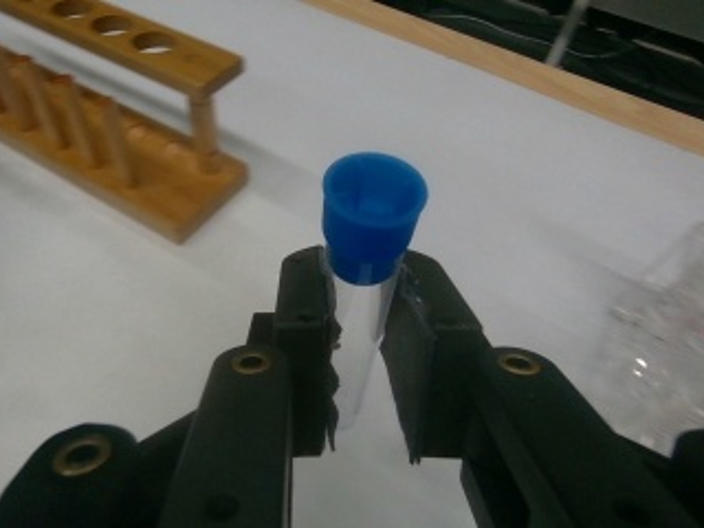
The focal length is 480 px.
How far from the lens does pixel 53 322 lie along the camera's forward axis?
0.225 m

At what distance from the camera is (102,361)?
0.710 feet

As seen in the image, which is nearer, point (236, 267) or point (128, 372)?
point (128, 372)

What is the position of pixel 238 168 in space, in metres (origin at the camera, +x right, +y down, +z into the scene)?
(-0.070, -0.059, 0.290)

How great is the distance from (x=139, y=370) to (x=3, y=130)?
0.636ft

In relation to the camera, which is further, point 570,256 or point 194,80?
point 570,256

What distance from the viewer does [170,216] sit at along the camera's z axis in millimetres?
258

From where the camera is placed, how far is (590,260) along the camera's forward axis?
0.302m

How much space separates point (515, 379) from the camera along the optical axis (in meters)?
0.071

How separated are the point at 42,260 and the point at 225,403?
9.46 inches

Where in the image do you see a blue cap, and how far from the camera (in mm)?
(375, 216), 67 mm

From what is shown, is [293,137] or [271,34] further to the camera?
[271,34]

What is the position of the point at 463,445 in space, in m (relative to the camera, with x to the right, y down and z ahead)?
(0.019, 0.031, 0.082)

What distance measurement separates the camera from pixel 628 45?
1.838m

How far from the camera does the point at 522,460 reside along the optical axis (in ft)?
0.189

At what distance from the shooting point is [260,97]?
1.199 feet

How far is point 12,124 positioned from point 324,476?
28.7cm

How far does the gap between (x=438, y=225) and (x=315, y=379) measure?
0.238 meters
